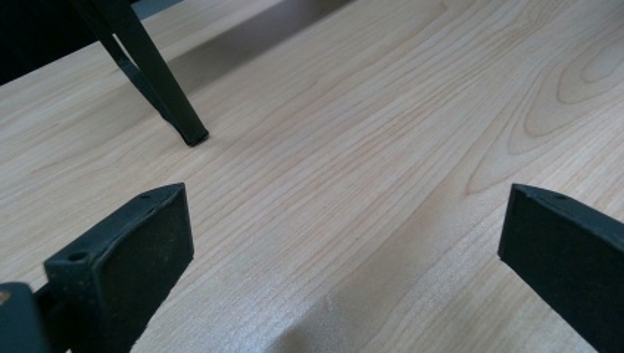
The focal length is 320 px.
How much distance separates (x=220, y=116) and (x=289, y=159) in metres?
0.075

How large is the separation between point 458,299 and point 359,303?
1.38 inches

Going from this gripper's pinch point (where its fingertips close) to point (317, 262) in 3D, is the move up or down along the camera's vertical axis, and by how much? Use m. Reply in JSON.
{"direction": "down", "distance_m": 0.028}

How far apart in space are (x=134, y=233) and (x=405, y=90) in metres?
0.175

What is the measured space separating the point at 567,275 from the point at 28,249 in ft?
0.778

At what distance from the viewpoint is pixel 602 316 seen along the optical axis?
6.1 cm

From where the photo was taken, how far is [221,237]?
15.3cm

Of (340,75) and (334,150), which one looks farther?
(340,75)

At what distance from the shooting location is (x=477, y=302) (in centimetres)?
11.1

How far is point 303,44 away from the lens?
0.892 ft

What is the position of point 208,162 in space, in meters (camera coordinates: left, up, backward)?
(0.062, 0.009, -0.192)

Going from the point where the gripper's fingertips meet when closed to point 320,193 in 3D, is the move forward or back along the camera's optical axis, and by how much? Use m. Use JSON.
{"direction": "forward", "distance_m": 0.045}

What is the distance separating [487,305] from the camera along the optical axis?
11.0 centimetres

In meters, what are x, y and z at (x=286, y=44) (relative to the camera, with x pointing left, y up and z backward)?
(0.023, 0.116, -0.279)

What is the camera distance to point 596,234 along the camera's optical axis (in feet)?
0.200

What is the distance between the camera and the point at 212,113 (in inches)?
8.98

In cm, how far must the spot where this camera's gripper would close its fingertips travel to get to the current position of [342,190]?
4.4

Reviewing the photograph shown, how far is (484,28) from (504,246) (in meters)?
0.202

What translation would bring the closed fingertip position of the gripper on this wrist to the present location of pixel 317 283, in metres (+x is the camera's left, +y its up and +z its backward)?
(0.008, -0.035, -0.015)

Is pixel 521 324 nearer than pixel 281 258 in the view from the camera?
Yes

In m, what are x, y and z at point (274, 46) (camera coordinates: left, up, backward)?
(0.033, 0.116, -0.283)

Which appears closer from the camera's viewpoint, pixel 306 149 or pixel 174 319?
pixel 174 319

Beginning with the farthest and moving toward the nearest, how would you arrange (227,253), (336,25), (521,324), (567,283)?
(336,25), (227,253), (521,324), (567,283)

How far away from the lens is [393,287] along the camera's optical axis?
4.74 inches

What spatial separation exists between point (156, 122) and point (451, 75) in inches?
8.16

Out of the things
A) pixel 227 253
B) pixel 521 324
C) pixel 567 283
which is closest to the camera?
pixel 567 283

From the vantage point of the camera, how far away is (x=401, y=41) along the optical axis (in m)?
0.241
